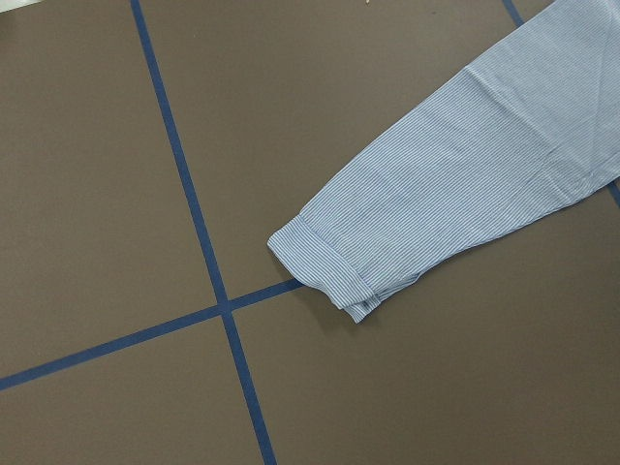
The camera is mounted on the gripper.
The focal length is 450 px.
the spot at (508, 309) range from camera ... 0.42 meters
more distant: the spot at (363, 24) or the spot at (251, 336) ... the spot at (363, 24)
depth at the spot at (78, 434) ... 0.38 meters
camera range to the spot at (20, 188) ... 0.44 meters
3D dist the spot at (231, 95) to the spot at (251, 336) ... 0.25 meters
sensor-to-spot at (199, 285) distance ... 0.42 meters
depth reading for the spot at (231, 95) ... 0.47 meters
